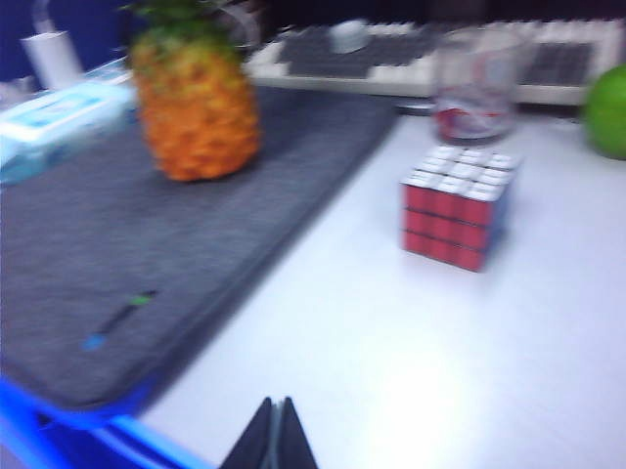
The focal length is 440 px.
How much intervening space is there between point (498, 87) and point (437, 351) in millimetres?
255

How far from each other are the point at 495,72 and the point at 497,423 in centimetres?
29.0

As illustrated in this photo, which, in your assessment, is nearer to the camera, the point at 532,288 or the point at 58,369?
the point at 58,369

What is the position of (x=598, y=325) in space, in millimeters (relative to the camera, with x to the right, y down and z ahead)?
(156, 52, 249)

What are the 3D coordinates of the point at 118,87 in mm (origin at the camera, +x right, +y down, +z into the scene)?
(-247, -180, 552)

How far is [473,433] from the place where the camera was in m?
0.21

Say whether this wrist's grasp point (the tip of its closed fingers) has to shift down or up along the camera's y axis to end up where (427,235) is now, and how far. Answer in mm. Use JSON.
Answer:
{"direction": "up", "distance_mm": 35}

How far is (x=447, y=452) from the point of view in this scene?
0.20m

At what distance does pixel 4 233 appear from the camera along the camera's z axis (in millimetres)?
353

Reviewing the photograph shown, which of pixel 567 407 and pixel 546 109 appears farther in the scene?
pixel 546 109

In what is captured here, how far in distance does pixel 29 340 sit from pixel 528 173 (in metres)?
0.38

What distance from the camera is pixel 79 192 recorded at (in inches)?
15.65

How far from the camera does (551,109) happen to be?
0.47 meters

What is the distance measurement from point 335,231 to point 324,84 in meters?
0.26

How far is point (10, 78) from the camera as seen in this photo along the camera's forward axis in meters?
0.62

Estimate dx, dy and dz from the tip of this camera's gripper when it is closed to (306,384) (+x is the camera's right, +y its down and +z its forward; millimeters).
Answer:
(2, 45, 145)

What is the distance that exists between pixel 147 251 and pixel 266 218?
8.8 centimetres

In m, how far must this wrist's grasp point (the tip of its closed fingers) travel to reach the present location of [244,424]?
0.15

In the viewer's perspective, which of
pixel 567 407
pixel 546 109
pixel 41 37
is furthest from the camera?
pixel 41 37

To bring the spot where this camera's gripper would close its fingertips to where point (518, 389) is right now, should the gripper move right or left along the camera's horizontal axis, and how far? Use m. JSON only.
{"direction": "right", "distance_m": 0.109}

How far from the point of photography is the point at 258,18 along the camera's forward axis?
65.2 centimetres

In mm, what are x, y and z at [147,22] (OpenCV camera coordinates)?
(-131, -161, 341)

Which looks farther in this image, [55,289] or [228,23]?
[228,23]

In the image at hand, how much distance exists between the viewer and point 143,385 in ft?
0.78

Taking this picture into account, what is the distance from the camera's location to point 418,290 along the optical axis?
28.7cm

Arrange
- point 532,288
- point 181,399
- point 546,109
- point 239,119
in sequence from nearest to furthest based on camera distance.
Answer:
point 181,399, point 532,288, point 239,119, point 546,109

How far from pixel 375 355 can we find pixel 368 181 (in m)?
0.19
